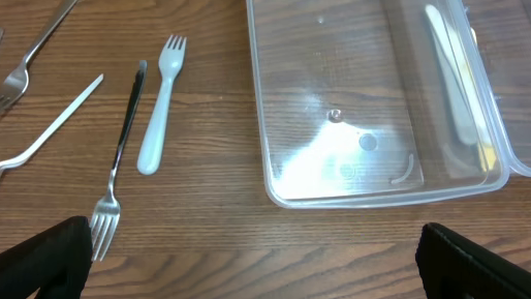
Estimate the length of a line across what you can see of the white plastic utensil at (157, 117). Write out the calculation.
True span: about 15.7 cm
Edge pixels: (145, 174), (176, 36)
Apparent span = sqrt((176 - 145)^2 + (174 - 36)^2) = 141 px
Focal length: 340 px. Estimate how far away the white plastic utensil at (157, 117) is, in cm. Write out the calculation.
Depth = focal length * true span / apparent span = 340 * 15.7 / 141 = 37.9 cm
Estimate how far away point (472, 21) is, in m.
0.409
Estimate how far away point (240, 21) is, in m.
0.394
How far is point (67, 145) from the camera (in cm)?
33.5
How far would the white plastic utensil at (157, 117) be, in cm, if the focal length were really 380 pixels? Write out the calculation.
Depth = focal length * true span / apparent span = 380 * 15.7 / 141 = 42.3 cm
